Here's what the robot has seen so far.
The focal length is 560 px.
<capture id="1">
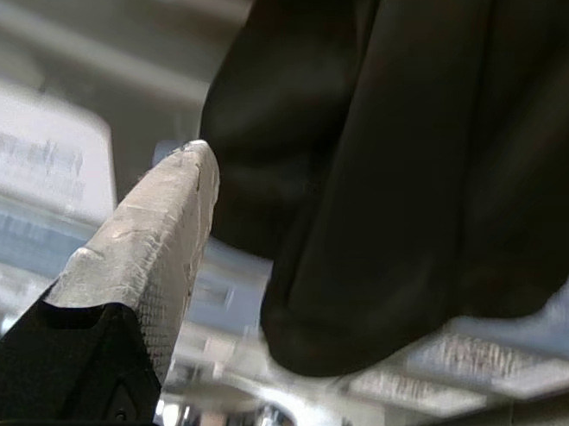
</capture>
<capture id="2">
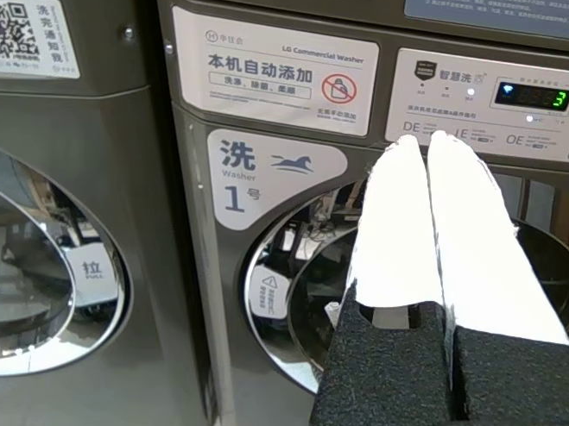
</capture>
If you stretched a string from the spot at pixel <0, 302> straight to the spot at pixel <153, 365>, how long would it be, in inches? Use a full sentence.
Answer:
The distance separating the spot at pixel <0, 302> and the spot at pixel <153, 365> is roughly 9.8 inches.
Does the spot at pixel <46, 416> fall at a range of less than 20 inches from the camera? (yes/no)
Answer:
No
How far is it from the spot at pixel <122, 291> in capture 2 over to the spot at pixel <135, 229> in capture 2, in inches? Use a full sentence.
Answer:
A straight line from the spot at pixel <122, 291> in capture 2 to the spot at pixel <135, 229> in capture 2 would be 5.1 inches long.
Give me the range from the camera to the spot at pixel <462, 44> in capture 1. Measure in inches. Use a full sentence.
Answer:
The range from the camera to the spot at pixel <462, 44> in capture 1 is 4.5 inches.
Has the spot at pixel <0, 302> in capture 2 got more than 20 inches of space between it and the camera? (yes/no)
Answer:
Yes
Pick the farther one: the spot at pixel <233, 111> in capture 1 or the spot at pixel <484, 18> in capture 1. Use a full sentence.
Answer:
Looking at the spot at pixel <233, 111> in capture 1 and the spot at pixel <484, 18> in capture 1, the one further back is the spot at pixel <233, 111> in capture 1.
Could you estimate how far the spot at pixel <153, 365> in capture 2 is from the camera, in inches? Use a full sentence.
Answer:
Measured from the camera, the spot at pixel <153, 365> in capture 2 is 39.2 inches away.
